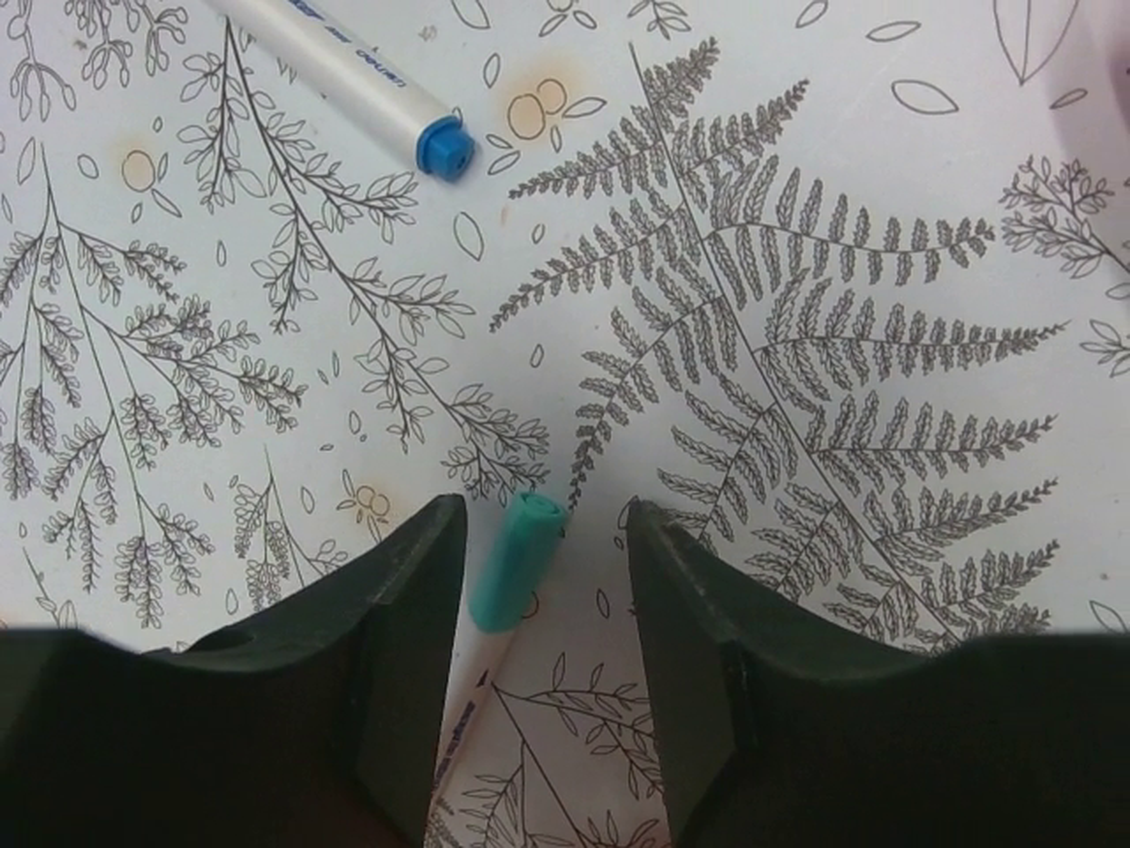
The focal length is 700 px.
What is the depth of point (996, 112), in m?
0.127
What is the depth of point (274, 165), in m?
0.155
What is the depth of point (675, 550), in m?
0.110
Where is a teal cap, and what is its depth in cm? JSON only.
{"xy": [523, 548], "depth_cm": 15.4}
